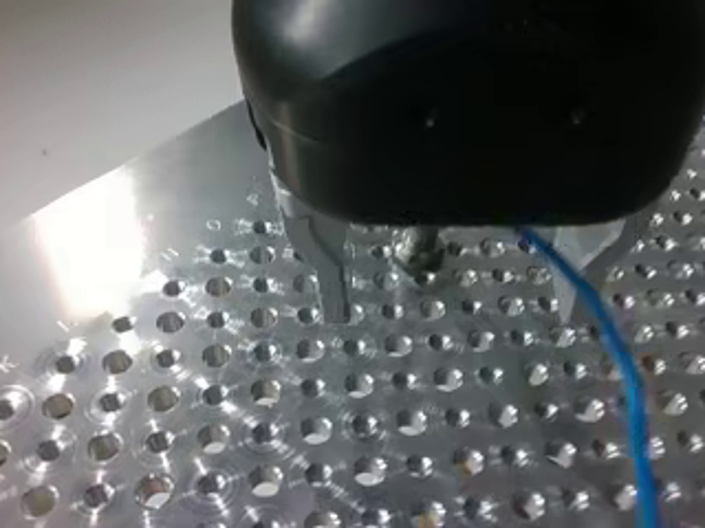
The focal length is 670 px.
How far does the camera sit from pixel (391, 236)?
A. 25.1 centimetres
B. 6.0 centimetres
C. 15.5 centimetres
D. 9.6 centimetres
A.
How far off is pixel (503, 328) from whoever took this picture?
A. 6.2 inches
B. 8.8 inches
B.
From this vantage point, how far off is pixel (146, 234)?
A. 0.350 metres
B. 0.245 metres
B.
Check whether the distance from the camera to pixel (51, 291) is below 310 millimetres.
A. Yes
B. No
A.
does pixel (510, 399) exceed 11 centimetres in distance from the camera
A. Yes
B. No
A.
